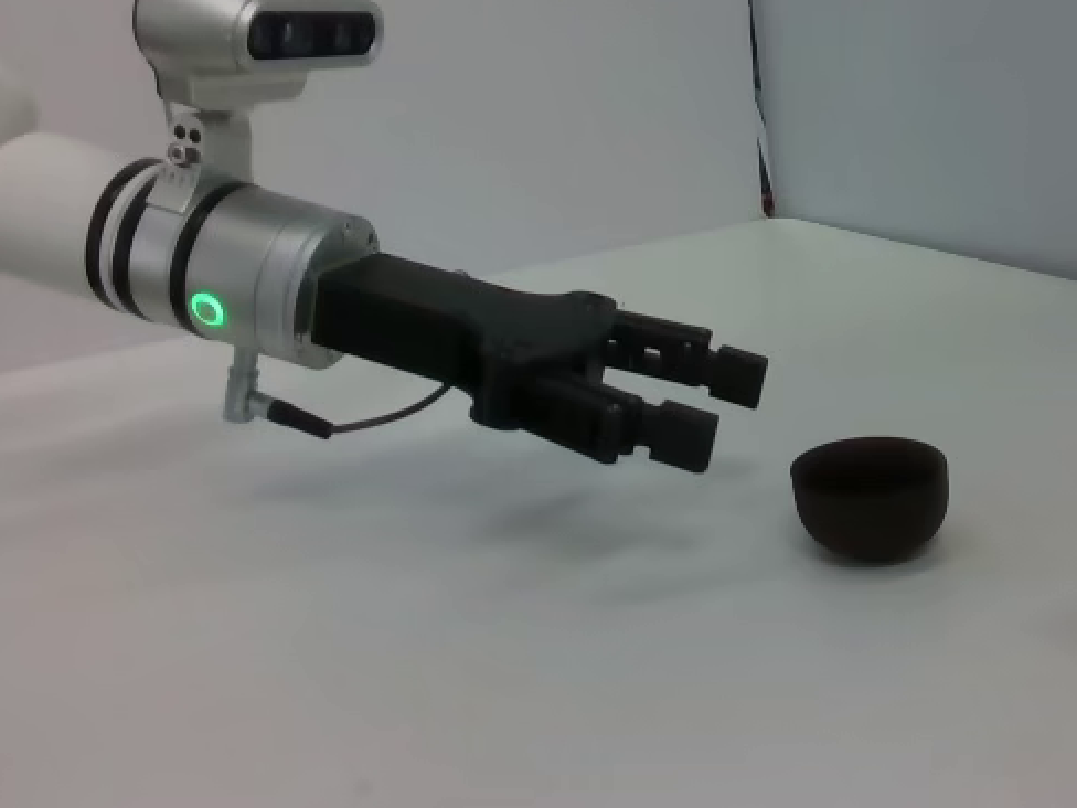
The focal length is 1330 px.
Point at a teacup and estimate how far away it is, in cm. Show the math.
Position in the image: (872, 500)
Edges: (795, 501), (947, 501)
Span in pixels = 947 - 795 = 152 px
Physical span: about 4.9 cm
Depth = focal length * physical span / span in pixels = 1330 * 4.9 / 152 = 42.9 cm
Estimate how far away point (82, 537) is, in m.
0.519
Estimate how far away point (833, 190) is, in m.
0.946
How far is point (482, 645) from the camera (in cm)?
40.8
